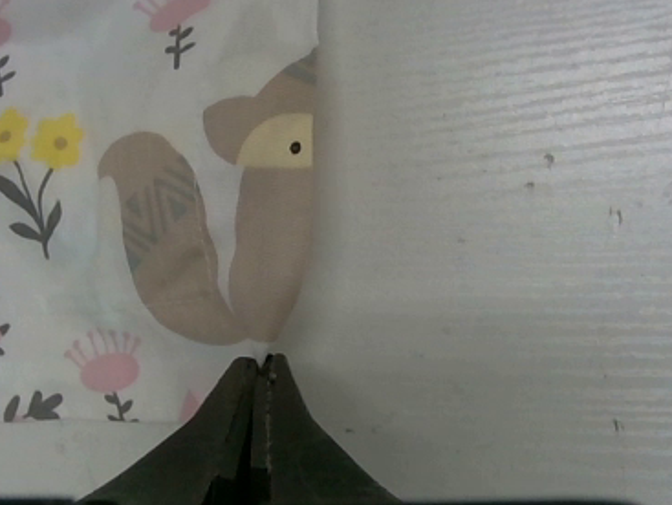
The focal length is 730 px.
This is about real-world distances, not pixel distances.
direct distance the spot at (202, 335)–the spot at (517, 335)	7 cm
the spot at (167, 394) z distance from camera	18 cm
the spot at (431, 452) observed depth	16 cm
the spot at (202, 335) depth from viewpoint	18 cm
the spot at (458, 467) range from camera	16 cm
